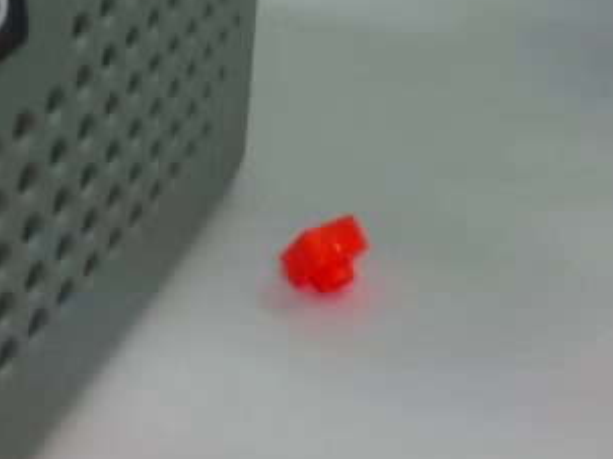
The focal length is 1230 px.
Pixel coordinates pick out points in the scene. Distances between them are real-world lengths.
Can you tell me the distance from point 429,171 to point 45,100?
6.88 inches

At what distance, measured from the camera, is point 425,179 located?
0.36 meters

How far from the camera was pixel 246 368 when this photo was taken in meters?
0.28

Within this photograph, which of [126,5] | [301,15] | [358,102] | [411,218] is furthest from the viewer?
[301,15]

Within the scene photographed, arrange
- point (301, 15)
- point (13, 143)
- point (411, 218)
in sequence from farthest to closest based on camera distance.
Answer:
point (301, 15) > point (411, 218) > point (13, 143)

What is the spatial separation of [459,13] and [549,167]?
117mm

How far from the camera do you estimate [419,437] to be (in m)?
0.27

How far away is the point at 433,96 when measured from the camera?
407mm

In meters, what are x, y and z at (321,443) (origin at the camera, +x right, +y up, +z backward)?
(0.003, -0.045, -0.266)

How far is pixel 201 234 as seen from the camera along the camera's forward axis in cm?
32.9

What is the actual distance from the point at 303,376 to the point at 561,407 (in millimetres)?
58

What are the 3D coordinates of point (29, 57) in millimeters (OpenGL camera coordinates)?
(-46, 28, -202)

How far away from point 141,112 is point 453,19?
237mm

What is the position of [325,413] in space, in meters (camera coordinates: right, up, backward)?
(0.004, -0.040, -0.274)

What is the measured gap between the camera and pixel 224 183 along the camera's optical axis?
1.070 feet

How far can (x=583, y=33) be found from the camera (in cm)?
45.8

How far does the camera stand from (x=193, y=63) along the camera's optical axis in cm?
27.5

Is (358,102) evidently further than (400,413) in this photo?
Yes

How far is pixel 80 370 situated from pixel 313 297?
7.2 centimetres

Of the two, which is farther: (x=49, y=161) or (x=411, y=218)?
(x=411, y=218)

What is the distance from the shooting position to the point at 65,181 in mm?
225

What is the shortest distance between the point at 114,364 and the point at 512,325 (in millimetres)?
96

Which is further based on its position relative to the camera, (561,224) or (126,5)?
(561,224)
